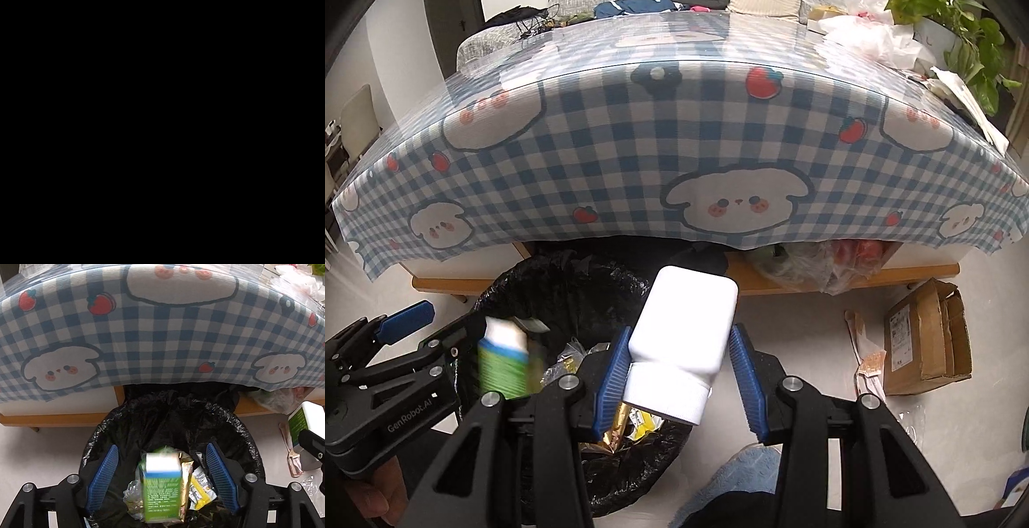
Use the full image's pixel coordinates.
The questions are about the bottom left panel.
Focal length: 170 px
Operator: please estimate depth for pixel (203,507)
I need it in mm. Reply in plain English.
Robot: Pixel (203,507) sits 299 mm from the camera.
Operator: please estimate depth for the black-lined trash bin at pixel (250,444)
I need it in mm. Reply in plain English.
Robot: The black-lined trash bin at pixel (250,444) sits 239 mm from the camera.
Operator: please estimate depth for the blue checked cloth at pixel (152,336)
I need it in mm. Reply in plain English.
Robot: The blue checked cloth at pixel (152,336) sits 172 mm from the camera.
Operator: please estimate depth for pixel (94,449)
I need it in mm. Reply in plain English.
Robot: Pixel (94,449) sits 223 mm from the camera.
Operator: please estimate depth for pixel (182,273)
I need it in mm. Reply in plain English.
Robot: Pixel (182,273) sits 115 mm from the camera.
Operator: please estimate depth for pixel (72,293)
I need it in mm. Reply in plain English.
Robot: Pixel (72,293) sits 113 mm from the camera.
